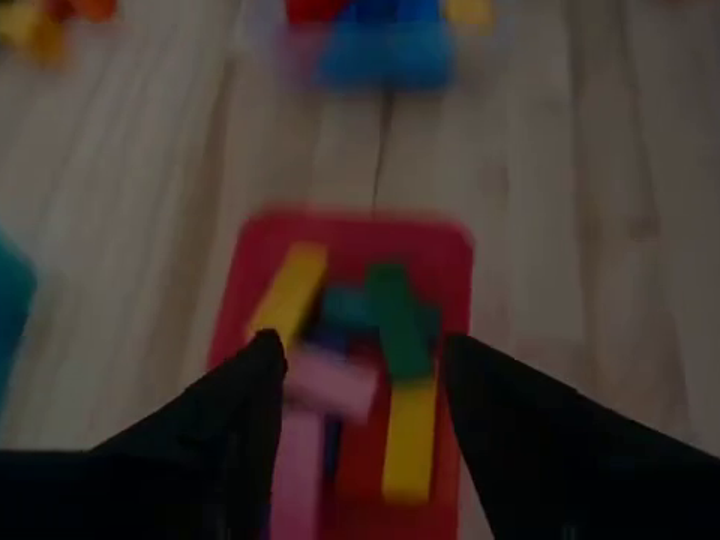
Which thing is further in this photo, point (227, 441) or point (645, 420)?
point (645, 420)

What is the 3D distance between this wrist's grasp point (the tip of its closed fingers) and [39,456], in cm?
8.1

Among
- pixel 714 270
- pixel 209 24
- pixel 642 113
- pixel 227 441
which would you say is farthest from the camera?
pixel 209 24

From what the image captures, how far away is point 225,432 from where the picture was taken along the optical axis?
6.1 centimetres

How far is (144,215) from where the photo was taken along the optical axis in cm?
35.5

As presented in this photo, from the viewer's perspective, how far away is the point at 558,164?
343mm

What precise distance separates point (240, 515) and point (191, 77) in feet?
1.364

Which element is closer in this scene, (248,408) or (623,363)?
(248,408)

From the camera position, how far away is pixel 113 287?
33.2cm

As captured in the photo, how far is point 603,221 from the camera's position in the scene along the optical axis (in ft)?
1.057

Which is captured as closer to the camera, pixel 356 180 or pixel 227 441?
pixel 227 441

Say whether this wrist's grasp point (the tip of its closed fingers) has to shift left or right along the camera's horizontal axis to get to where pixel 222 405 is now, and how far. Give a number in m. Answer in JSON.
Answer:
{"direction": "left", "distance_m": 0.022}

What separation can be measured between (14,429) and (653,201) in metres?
0.439

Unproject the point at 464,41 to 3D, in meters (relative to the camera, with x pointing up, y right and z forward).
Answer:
(0.157, 0.071, 0.340)

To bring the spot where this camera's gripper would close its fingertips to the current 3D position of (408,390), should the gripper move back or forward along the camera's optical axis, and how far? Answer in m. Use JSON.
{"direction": "forward", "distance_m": 0.159}

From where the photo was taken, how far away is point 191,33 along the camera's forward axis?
0.431m

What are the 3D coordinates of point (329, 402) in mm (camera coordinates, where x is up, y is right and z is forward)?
(-71, -17, 257)

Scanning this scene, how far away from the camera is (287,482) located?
0.245 metres

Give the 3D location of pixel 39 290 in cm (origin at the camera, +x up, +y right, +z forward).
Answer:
(-1.5, -23.4, 33.6)

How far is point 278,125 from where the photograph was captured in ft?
1.242

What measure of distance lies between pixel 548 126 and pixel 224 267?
0.250m

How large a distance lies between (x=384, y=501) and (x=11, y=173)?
38.8 centimetres

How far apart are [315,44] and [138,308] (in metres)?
0.222

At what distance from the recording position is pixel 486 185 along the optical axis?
1.119 ft

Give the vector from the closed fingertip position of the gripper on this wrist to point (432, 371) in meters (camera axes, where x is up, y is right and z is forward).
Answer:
(-0.035, 0.037, 0.156)

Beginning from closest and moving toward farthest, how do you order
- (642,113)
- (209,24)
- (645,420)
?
(645,420) < (642,113) < (209,24)
